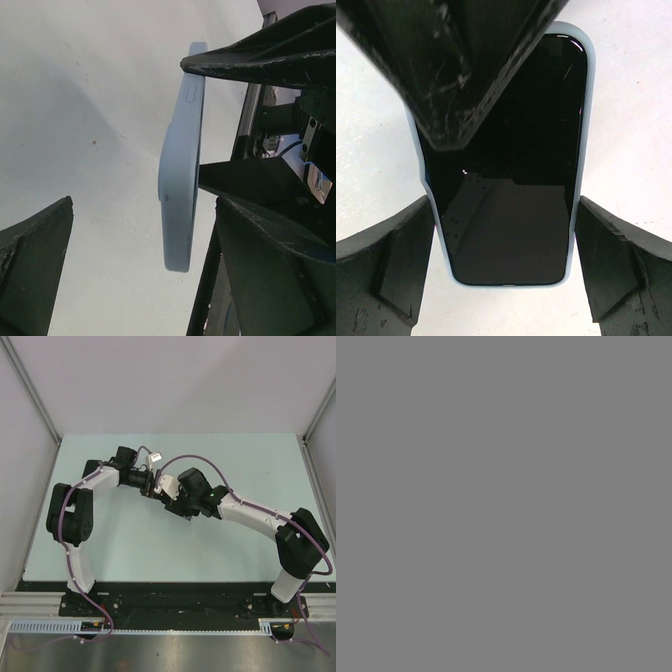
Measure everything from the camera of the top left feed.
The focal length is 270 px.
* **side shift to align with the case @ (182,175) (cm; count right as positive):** 1.5
